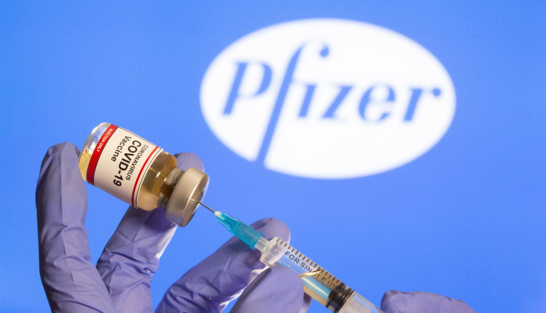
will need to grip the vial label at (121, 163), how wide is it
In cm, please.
2.0 centimetres
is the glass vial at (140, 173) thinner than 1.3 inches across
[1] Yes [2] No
1
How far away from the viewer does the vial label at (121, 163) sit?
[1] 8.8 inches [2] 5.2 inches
1
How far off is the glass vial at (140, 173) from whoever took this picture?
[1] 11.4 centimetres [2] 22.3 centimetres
2
